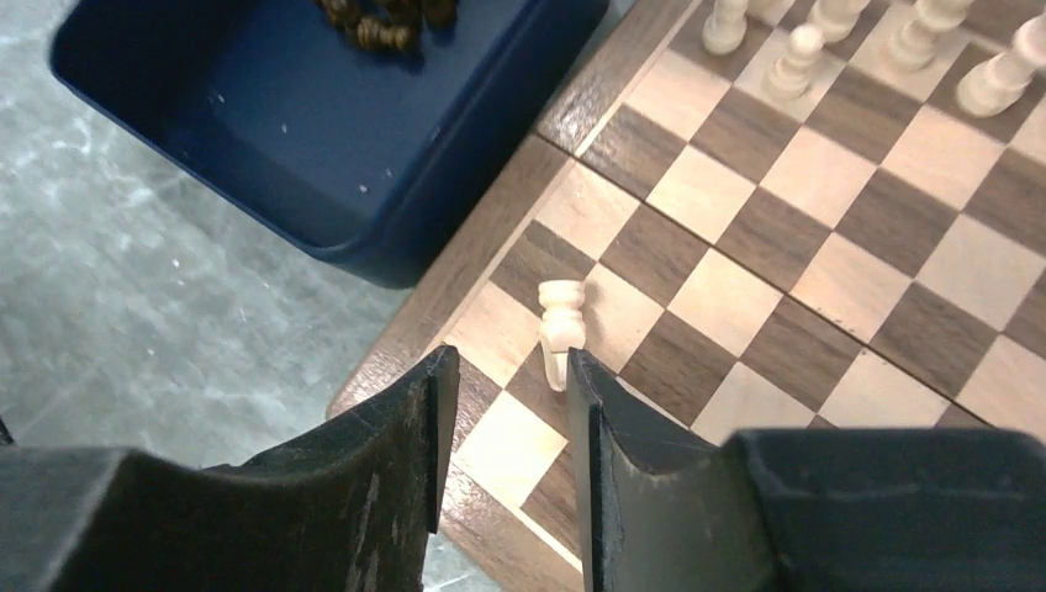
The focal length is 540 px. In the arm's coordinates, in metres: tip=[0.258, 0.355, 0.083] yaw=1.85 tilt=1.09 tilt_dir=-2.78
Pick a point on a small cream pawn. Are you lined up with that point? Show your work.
Small cream pawn: at (560, 295)
Spot straight below the gripper: (541, 372)
Error right in the image ≈ 0.009 m
Error up in the image ≈ 0.025 m
Image right, in the arm's axes = (cos(yaw), sin(yaw)) = (cos(1.85), sin(1.85)) = (-0.276, 0.961)
Image up, in the arm's axes = (-sin(yaw), cos(yaw)) = (-0.961, -0.276)
Move = error right * image right + error up * image up = 0.009 * (-0.276, 0.961) + 0.025 * (-0.961, -0.276) = (-0.027, 0.002) m
New position = tip + move = (0.258, 0.355) + (-0.027, 0.002) = (0.231, 0.357) m
Distance to move = sqrt((-0.027)^2 + 0.002^2) = 0.027 m
Lined up (within 0.02 m)? 0.027 >= 0.02, so no
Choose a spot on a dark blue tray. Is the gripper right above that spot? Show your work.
Dark blue tray: at (354, 144)
Spot straight below the gripper: (541, 372)
Error right in the image ≈ -0.095 m
Error up in the image ≈ 0.111 m
Image right, in the arm's axes = (cos(yaw), sin(yaw)) = (cos(1.85), sin(1.85)) = (-0.276, 0.961)
Image up, in the arm's axes = (-sin(yaw), cos(yaw)) = (-0.961, -0.276)
Move = error right * image right + error up * image up = -0.095 * (-0.276, 0.961) + 0.111 * (-0.961, -0.276) = (-0.080, -0.122) m
New position = tip + move = (0.258, 0.355) + (-0.080, -0.122) = (0.178, 0.233) m
Distance to move = sqrt((-0.080)^2 + (-0.122)^2) = 0.146 m
Lined up (within 0.02 m)? 0.146 >= 0.02, so no
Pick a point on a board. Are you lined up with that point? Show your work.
Board: at (801, 239)
Spot straight below the gripper: (541, 372)
Error right in the image ≈ 0.095 m
Error up in the image ≈ 0.046 m
Image right, in the arm's axes = (cos(yaw), sin(yaw)) = (cos(1.85), sin(1.85)) = (-0.276, 0.961)
Image up, in the arm's axes = (-sin(yaw), cos(yaw)) = (-0.961, -0.276)
Move = error right * image right + error up * image up = 0.095 * (-0.276, 0.961) + 0.046 * (-0.961, -0.276) = (-0.070, 0.079) m
New position = tip + move = (0.258, 0.355) + (-0.070, 0.079) = (0.188, 0.434) m
Distance to move = sqrt((-0.070)^2 + 0.079^2) = 0.106 m
Lined up (within 0.02 m)? 0.106 >= 0.02, so no
